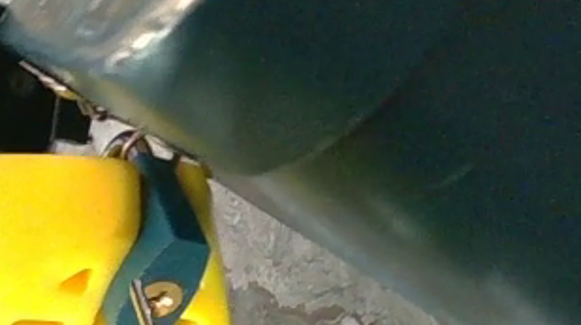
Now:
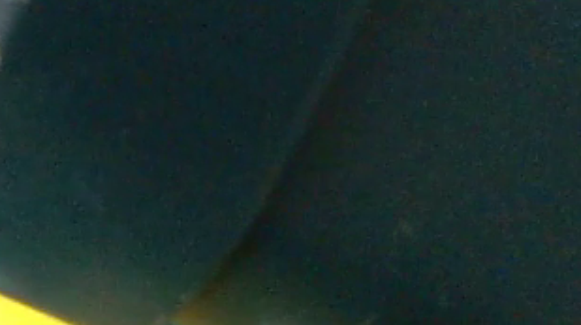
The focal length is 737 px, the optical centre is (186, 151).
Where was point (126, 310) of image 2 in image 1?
moved
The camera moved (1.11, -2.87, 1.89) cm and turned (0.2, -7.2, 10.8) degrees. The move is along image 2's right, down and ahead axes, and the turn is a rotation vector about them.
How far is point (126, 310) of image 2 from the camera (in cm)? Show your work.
Match in image 1: it moved, so can't triangulate
Depth by eye ≈ 6.2 cm
